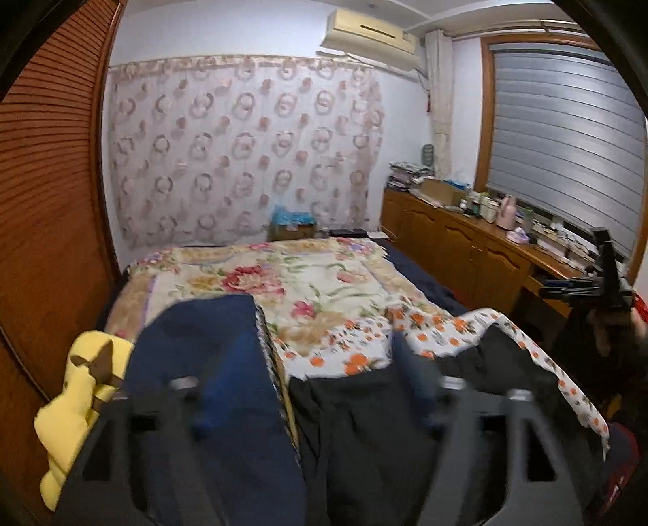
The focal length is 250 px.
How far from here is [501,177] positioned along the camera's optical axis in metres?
1.468

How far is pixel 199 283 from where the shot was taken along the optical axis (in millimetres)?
962

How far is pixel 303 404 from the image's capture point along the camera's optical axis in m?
0.240

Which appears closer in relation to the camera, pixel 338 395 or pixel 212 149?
pixel 338 395

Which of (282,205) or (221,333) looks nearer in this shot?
(221,333)

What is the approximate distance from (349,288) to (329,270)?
0.167m

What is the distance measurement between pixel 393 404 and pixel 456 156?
7.255 feet

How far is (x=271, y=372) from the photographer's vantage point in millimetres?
223

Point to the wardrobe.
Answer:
(48,202)

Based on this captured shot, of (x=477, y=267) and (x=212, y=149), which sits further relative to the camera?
(x=212, y=149)

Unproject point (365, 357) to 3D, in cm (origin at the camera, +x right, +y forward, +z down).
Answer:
(7.2, 35.6, 12.8)

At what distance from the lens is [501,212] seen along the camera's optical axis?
1.362 meters

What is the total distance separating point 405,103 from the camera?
1853 millimetres

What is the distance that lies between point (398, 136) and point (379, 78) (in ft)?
1.956

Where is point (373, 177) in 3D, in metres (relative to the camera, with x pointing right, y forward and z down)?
(0.509, 2.129, -0.857)

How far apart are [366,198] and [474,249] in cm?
110.8

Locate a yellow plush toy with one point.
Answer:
[77, 389]

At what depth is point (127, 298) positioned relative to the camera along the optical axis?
74.2 centimetres

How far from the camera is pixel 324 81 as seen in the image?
158.7 cm
